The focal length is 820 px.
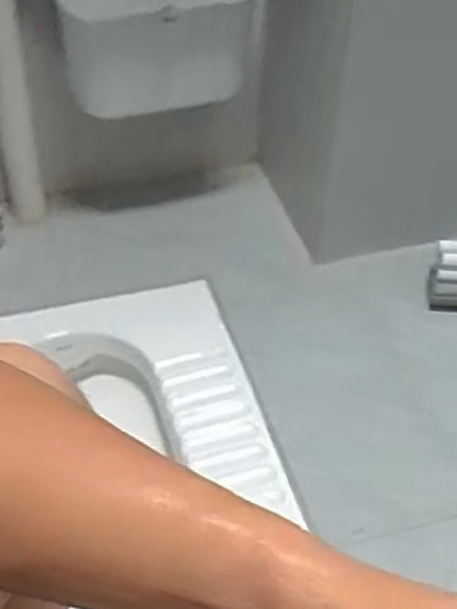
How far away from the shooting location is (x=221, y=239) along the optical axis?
1306 mm

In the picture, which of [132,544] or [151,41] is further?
[151,41]

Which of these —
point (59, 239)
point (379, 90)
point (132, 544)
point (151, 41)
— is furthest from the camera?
point (379, 90)

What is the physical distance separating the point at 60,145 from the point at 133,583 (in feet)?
3.140

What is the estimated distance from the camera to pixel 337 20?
3.803 ft

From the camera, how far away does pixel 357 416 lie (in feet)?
3.451

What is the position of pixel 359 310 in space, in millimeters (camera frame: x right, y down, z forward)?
(185, 12, 1186)

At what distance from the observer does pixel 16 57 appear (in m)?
1.100

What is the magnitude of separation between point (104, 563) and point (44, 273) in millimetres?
1001

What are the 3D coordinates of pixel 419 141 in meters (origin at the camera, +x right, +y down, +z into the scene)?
(0.332, -0.274, 1.520)

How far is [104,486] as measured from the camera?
1.017ft

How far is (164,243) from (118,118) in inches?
8.70

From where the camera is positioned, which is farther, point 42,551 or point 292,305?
point 292,305

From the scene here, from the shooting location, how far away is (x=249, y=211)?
1.347m

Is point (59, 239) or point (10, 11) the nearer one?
point (10, 11)

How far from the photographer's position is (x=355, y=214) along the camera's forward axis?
1737 mm

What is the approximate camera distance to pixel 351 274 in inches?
47.84

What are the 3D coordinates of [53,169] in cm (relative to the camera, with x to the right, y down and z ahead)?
(-24.6, -18.4, 120.3)

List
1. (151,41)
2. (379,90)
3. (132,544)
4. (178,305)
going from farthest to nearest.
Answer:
(379,90), (178,305), (151,41), (132,544)

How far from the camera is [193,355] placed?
110.7 cm

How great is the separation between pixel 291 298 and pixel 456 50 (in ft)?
1.376

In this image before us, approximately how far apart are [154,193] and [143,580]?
3.475 feet

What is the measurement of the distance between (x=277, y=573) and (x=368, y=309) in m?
0.925
